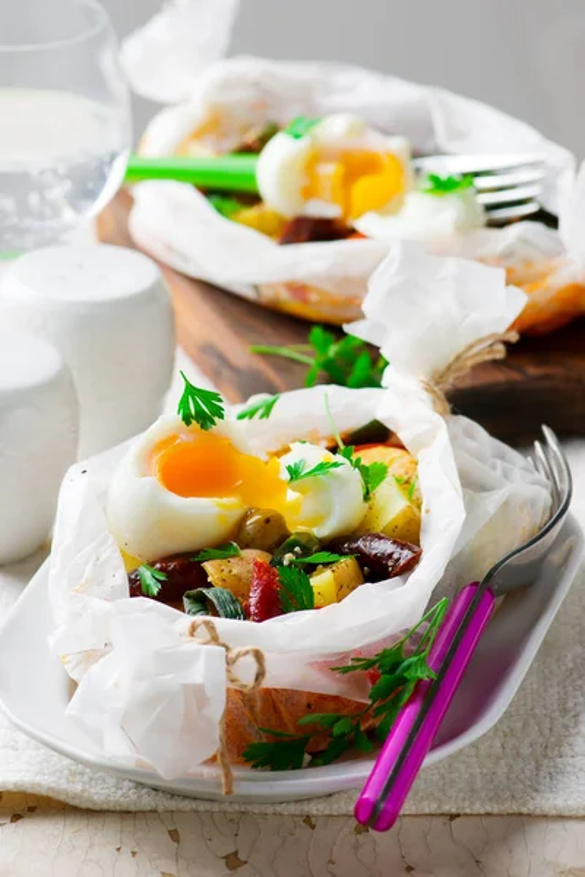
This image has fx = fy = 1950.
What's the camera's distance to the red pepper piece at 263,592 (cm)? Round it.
It's roughly 62 cm from the lens.
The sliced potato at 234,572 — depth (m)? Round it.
Its depth is about 0.64 m.
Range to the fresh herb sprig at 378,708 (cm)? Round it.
About 61 cm.
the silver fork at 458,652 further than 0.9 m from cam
no
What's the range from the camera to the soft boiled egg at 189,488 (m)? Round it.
The depth is 0.67 m.
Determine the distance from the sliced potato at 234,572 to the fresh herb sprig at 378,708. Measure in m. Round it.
Around 0.07 m, point to point.
